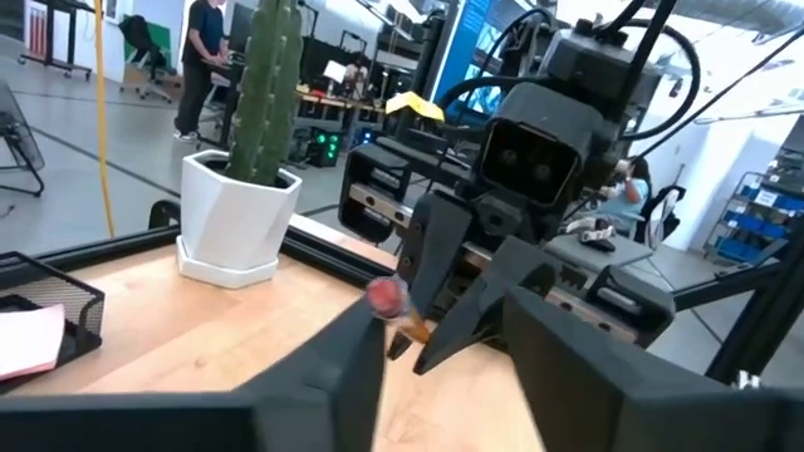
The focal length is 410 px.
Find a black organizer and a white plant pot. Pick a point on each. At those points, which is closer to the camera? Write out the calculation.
Black organizer: pixel (38, 288), depth ≈ 36.2 cm
White plant pot: pixel (235, 212), depth ≈ 46.8 cm
Comparison: 36.2 < 46.8
Answer: black organizer
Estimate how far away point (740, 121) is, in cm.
447.0
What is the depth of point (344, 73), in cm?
521.0
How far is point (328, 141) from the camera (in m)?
5.087
